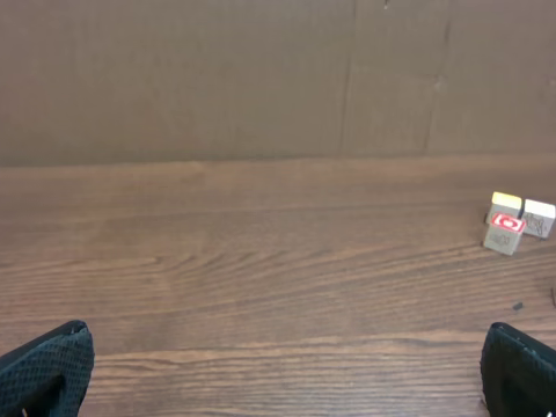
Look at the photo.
From this vantage point, how far off is pixel (408,311), in cm?
Roughly 32.6 cm from the viewpoint.
Calculate the distance from pixel (408,311) to pixel (196,261). Give it in cm.
Roughly 21.0 cm in a straight line.
Is pixel (352,385) or is pixel (500,250) the farther one from the camera?
That would be pixel (500,250).
